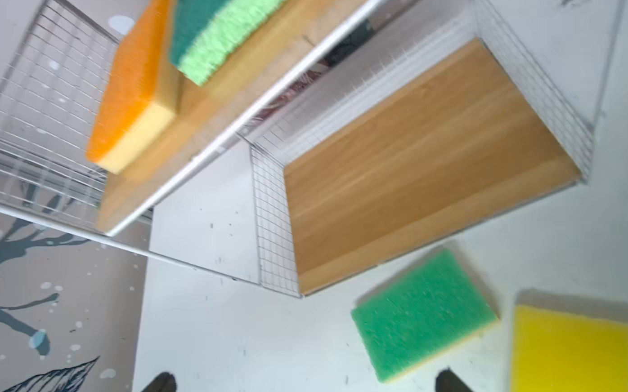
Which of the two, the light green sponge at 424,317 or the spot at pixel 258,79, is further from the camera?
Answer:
light green sponge at 424,317
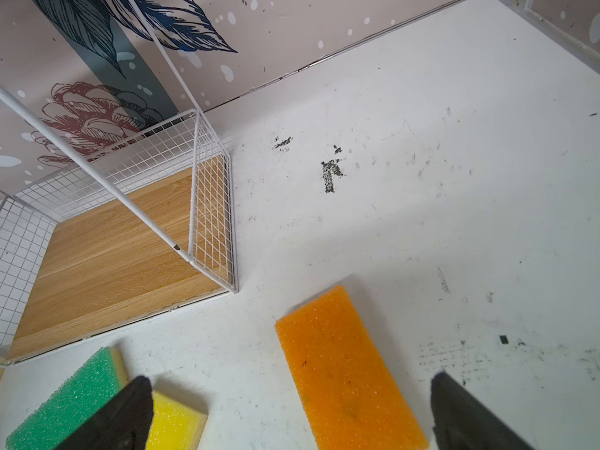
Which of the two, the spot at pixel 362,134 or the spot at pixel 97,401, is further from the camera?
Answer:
spot at pixel 362,134
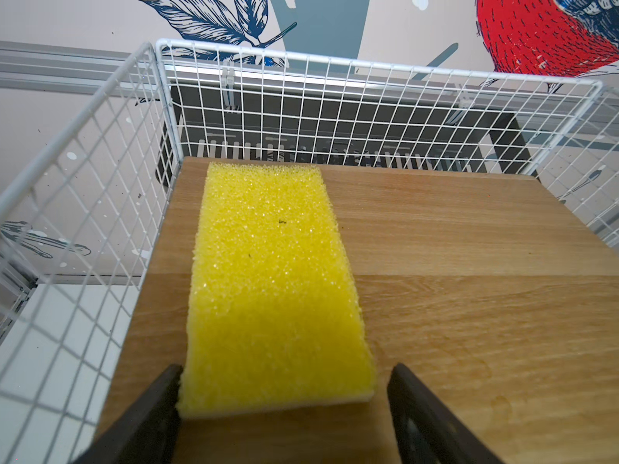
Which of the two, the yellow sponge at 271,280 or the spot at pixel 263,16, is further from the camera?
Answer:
spot at pixel 263,16
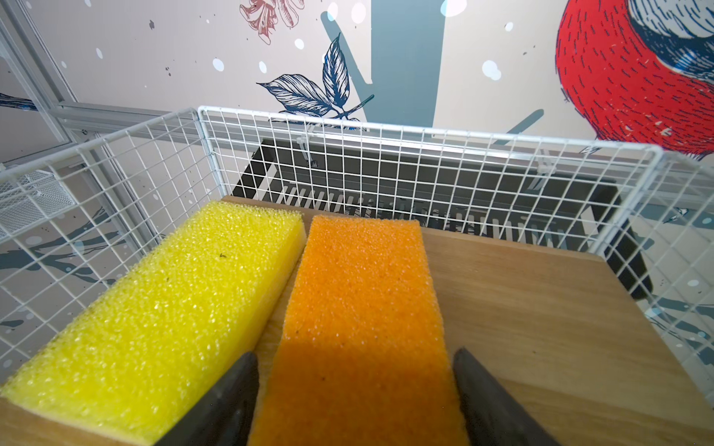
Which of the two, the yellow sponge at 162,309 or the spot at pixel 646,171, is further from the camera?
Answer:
spot at pixel 646,171
